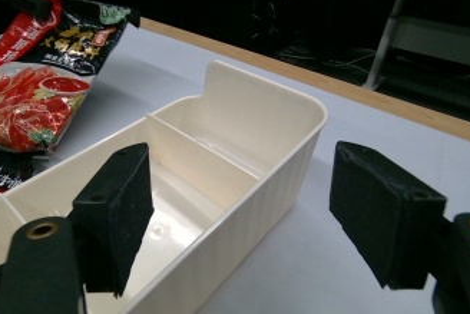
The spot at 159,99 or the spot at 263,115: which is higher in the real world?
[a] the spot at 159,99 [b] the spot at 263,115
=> [b] the spot at 263,115
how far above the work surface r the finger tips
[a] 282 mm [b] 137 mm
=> [b] 137 mm
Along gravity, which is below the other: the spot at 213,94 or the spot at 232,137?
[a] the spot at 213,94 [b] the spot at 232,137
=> [b] the spot at 232,137
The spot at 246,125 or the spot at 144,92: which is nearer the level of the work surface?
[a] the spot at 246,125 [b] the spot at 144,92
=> [b] the spot at 144,92
